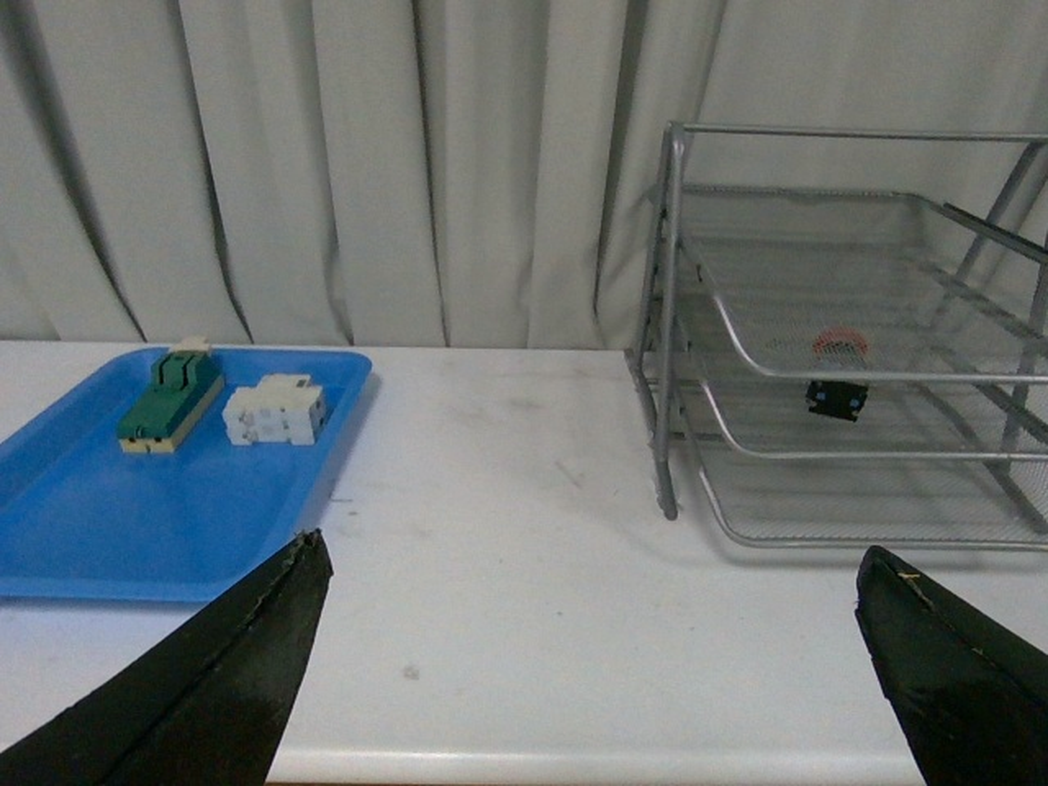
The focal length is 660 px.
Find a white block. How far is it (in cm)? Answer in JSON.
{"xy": [272, 410], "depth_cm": 55.7}
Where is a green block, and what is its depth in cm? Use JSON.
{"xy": [169, 403], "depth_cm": 57.5}
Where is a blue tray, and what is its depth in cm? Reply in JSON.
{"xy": [148, 493], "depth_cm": 51.7}
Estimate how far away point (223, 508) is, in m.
0.503
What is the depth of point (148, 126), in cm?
60.9
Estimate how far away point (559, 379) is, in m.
0.688
